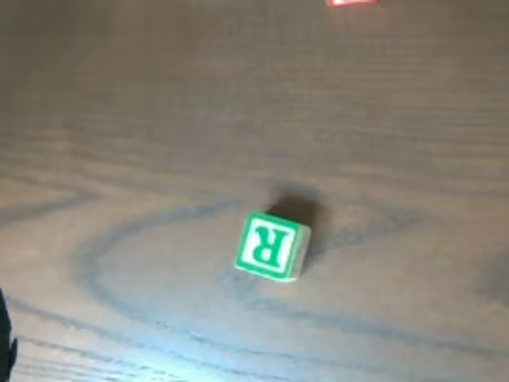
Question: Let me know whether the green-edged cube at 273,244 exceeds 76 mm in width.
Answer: no

